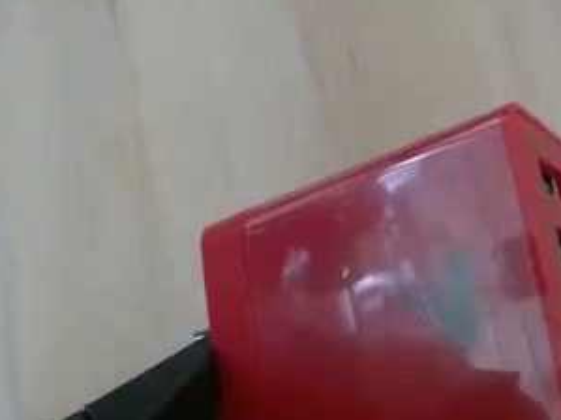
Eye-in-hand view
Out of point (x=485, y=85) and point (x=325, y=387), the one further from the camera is point (x=485, y=85).
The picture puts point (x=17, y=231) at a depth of 18 centimeters.
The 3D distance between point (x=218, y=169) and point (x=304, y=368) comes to 9 centimeters.
